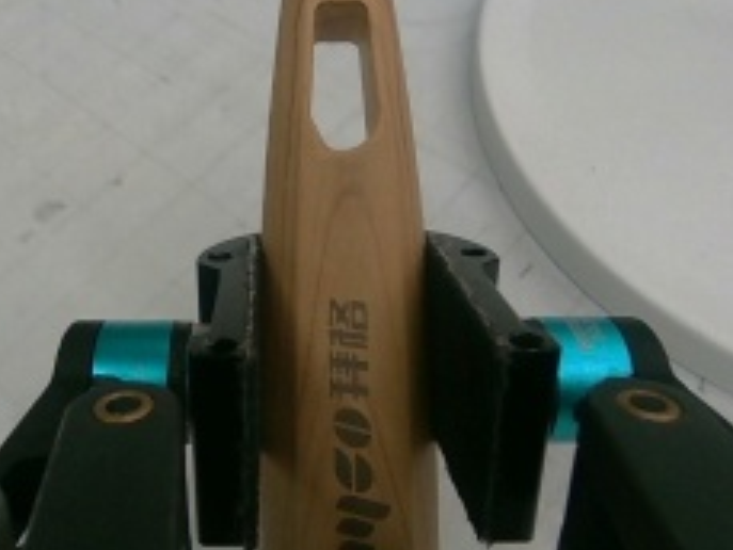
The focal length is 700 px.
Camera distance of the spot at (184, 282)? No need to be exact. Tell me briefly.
In camera coordinates, the spot at (184, 282) has a depth of 7 in.
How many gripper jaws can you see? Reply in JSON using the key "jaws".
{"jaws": 2}
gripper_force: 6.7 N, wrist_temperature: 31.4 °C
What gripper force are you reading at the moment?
6.7 N
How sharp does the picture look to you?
Somewhat soft and low-resolution
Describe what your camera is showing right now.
My black gripper with teal accents is holding a wooden handle with dark printed lettering and a slot near its end, above a pale surface with a round white object to the right.
